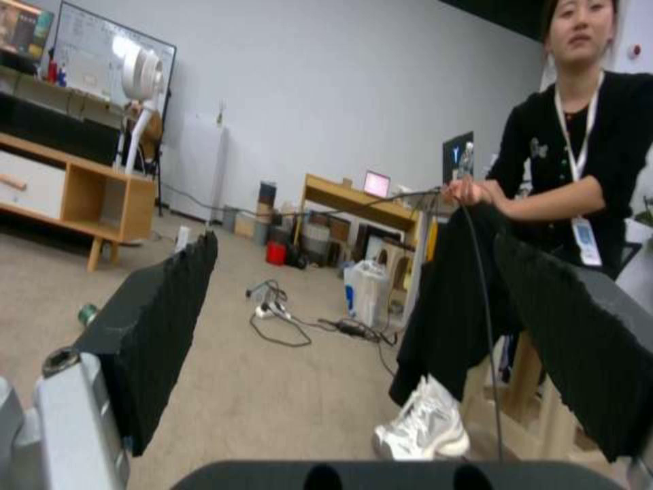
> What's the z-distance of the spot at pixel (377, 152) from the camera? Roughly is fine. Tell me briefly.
From the viewpoint of this photo, the spot at pixel (377, 152) is 4.9 meters away.
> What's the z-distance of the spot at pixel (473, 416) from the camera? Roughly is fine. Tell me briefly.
From the viewpoint of this photo, the spot at pixel (473, 416) is 1.3 meters away.
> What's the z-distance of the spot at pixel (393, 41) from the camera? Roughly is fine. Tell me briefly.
From the viewpoint of this photo, the spot at pixel (393, 41) is 4.8 meters away.
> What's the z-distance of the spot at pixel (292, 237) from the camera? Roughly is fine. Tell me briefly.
From the viewpoint of this photo, the spot at pixel (292, 237) is 3.7 meters away.
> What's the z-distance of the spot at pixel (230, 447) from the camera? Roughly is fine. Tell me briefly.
From the viewpoint of this photo, the spot at pixel (230, 447) is 0.8 meters away.
